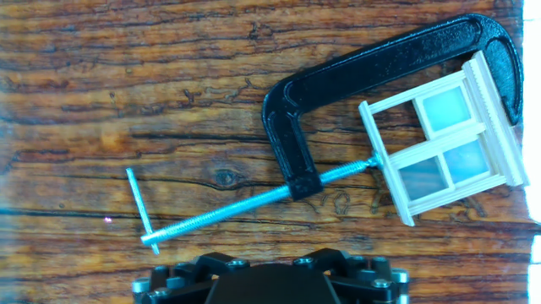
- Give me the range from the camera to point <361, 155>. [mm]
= 447
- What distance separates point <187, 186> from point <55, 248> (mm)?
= 167
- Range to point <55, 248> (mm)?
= 442
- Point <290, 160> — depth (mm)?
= 430
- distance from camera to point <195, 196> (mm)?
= 444
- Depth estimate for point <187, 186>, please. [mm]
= 444
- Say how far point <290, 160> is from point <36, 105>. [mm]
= 298
